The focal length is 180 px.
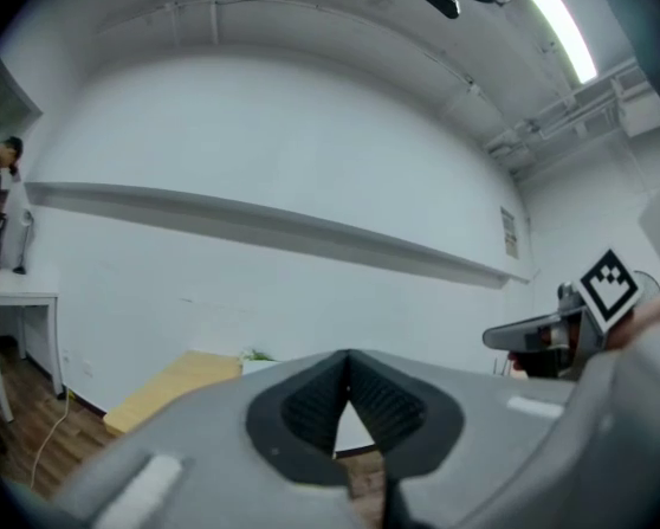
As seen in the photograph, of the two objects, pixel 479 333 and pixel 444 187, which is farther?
pixel 479 333

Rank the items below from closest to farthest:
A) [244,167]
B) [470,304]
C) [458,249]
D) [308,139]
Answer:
[244,167] < [308,139] < [458,249] < [470,304]

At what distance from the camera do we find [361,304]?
99.8cm

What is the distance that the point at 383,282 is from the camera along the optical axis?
105.5cm

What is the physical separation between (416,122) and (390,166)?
68.1 cm

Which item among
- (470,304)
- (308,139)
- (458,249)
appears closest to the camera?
(308,139)

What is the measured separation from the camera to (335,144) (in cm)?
89.4

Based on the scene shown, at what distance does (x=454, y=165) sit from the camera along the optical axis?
1212 mm

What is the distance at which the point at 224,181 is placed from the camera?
71.5 cm

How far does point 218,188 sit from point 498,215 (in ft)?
7.57

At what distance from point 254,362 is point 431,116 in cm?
226.2

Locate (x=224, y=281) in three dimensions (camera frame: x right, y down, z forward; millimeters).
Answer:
(-525, 82, 818)

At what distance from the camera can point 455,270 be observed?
1.26m

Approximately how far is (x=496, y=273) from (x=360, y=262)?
1.54m

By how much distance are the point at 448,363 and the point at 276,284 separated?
4.659ft

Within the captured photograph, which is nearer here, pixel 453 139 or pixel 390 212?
pixel 390 212

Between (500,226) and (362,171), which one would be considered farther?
(500,226)

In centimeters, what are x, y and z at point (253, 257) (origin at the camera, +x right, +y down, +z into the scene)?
(-38.7, -3.6, 87.1)

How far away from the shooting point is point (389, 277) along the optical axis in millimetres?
1070

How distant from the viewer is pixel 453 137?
4.241ft

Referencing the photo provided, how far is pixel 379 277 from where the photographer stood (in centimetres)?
105.0

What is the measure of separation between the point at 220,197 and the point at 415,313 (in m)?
1.29

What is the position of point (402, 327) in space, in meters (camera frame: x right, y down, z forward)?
(0.463, 0.404, 1.057)
